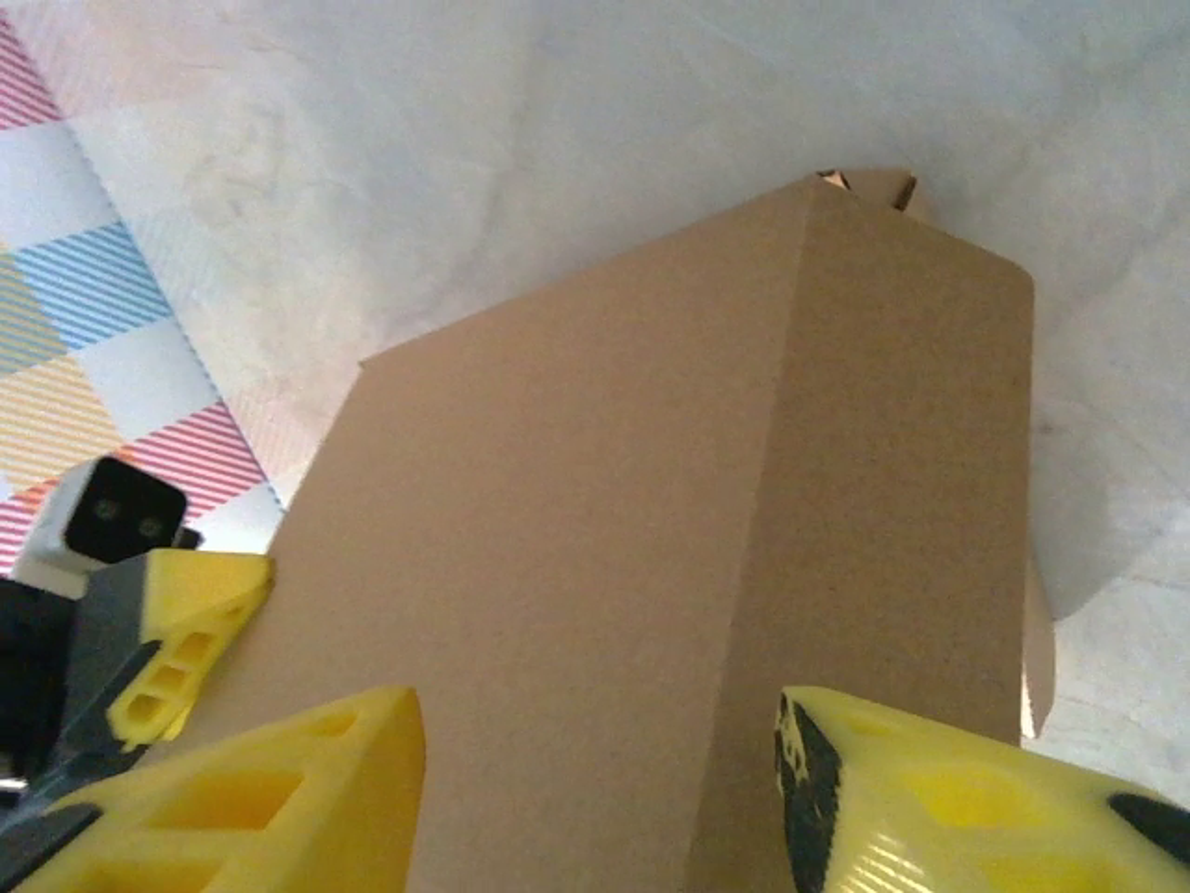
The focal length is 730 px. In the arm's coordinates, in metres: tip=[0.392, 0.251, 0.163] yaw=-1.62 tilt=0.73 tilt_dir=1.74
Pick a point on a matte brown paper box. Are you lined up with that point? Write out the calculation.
Matte brown paper box: at (713, 473)
Spot straight below the gripper: (720, 599)
Offset right in the picture ≈ -0.014 m
Offset up in the picture ≈ 0.007 m
Picture right, in the arm's axes = (cos(yaw), sin(yaw)) = (cos(-1.62), sin(-1.62)) = (-0.049, -0.999)
Picture up, in the arm's axes = (-sin(yaw), cos(yaw)) = (0.999, -0.049)
Move = offset right · picture right + offset up · picture up = -0.014 · (-0.049, -0.999) + 0.007 · (0.999, -0.049) = (0.008, 0.014) m
New position = tip + move = (0.392, 0.251) + (0.008, 0.014) = (0.400, 0.265) m
Distance to move = √(0.008² + 0.014²) = 0.016 m
Lined up (within 0.02 m)? 0.016 < 0.02, so yes
